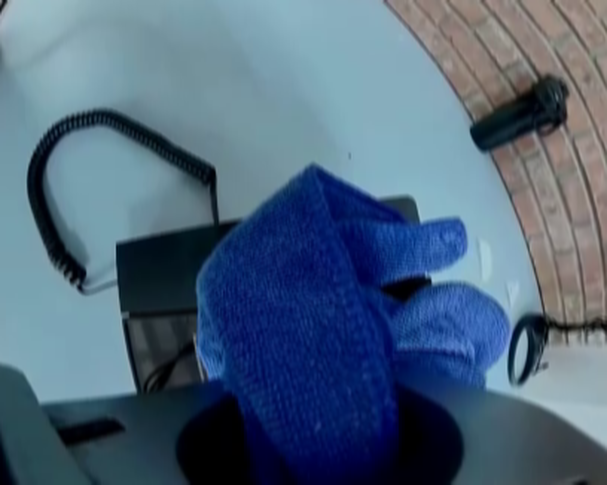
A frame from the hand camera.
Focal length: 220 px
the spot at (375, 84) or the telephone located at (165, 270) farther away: spot at (375, 84)
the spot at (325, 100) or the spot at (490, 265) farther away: spot at (490, 265)
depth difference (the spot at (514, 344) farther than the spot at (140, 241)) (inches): 7
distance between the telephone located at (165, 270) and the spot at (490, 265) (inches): 18
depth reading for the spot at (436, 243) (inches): 3
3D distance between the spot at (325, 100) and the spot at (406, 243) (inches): 9
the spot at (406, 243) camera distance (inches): 3
